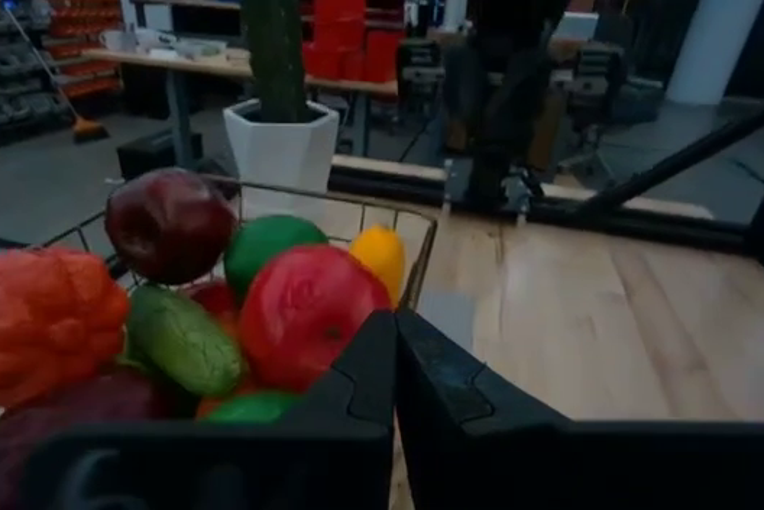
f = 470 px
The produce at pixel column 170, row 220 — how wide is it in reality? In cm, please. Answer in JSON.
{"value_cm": 7.3}

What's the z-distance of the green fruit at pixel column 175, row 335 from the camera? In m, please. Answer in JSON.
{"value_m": 0.231}

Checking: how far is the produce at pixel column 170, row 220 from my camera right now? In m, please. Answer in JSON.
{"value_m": 0.284}

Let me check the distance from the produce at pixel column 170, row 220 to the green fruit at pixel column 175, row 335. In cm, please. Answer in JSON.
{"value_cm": 8.4}

